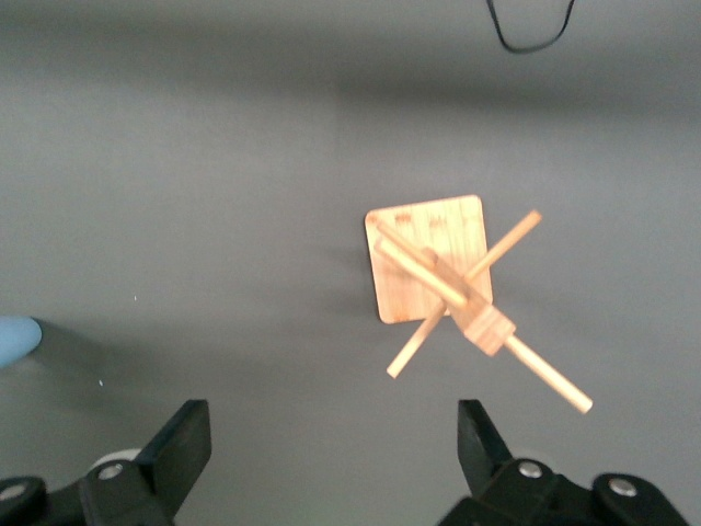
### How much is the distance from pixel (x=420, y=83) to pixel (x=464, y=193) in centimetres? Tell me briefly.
16.0 centimetres

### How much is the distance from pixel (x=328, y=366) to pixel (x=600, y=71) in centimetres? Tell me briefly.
54.9 centimetres

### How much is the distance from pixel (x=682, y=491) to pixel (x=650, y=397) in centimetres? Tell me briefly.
15.3 centimetres

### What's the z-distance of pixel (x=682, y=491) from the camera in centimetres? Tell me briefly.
Around 61.7 centimetres.

